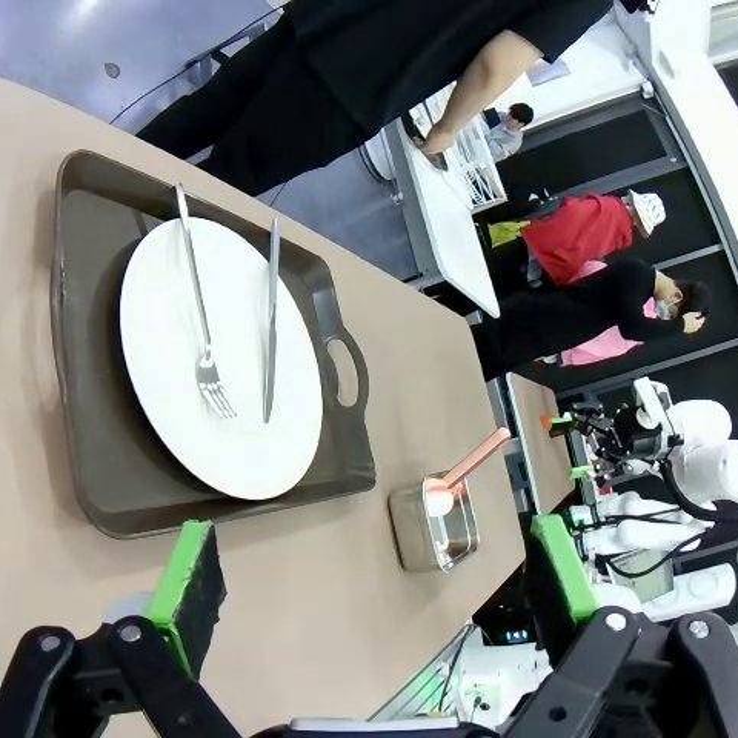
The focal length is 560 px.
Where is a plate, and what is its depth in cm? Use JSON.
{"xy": [249, 460], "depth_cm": 46.4}
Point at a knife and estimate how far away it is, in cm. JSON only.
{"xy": [272, 257], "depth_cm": 56.0}
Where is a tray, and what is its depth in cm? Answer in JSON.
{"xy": [132, 488], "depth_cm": 36.6}
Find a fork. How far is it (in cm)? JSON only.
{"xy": [208, 380], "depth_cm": 44.8}
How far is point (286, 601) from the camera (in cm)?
47.2
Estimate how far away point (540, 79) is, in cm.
407.8
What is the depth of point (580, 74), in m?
3.94
